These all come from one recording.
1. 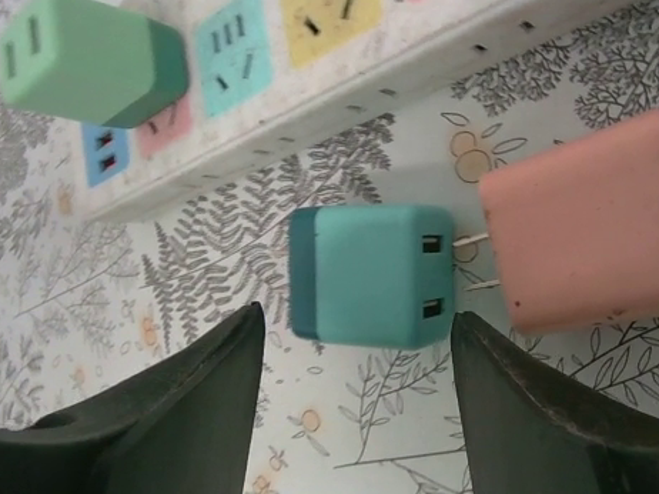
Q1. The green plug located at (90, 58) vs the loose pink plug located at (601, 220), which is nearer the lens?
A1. The loose pink plug

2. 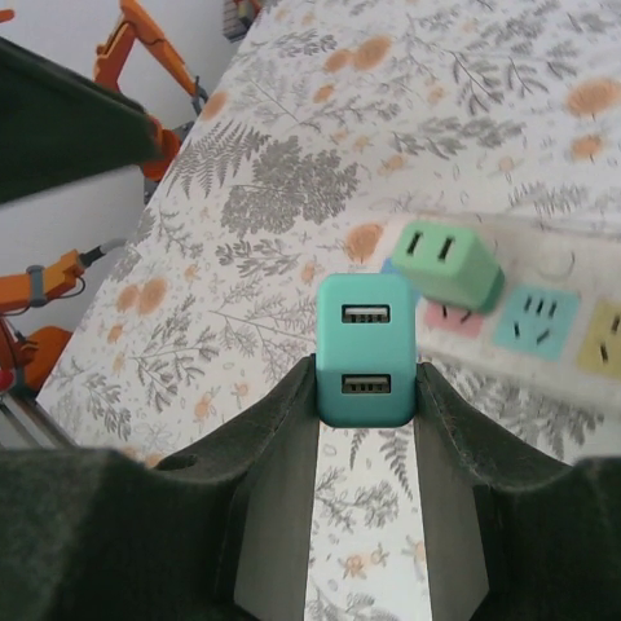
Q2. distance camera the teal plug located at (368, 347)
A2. Approx. 13.0 centimeters

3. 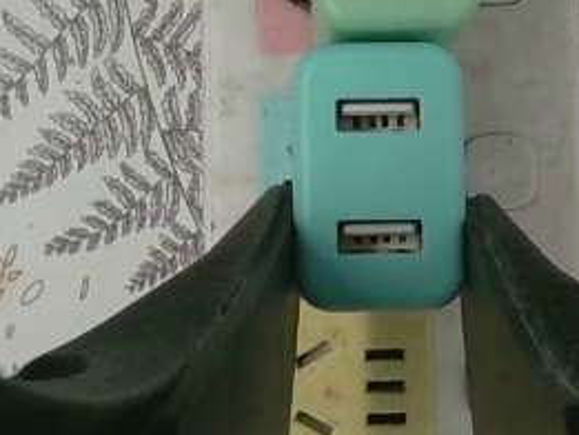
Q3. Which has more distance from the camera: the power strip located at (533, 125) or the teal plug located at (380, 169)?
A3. The power strip

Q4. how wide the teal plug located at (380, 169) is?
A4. Approx. 2.5 centimeters

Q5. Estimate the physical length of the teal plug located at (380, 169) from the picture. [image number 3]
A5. Approx. 3.9 centimeters

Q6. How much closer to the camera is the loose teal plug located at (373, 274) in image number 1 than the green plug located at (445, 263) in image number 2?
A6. 7.6 centimeters

